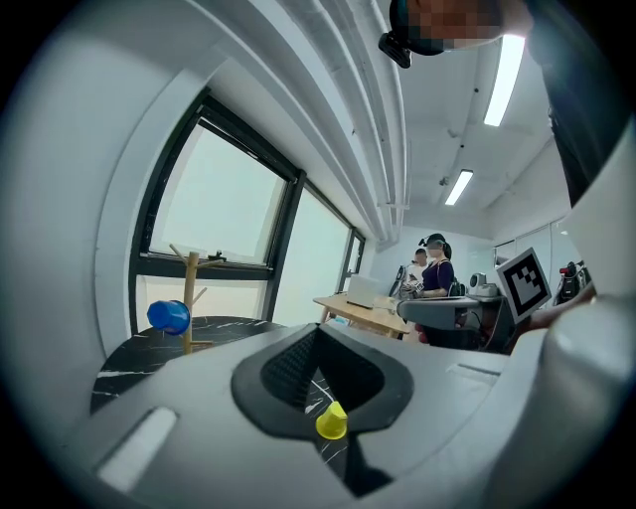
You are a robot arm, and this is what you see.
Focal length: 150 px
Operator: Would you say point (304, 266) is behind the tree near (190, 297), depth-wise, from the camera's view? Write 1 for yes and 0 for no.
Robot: 1
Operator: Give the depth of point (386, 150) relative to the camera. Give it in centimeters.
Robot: 106.9 centimeters.
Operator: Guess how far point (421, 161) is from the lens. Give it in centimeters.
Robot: 233.9 centimeters.
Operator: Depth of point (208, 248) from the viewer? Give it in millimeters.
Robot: 774 millimeters.
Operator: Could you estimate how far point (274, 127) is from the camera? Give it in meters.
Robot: 0.741 meters.
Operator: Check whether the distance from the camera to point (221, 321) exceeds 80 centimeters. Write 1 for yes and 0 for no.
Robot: 0
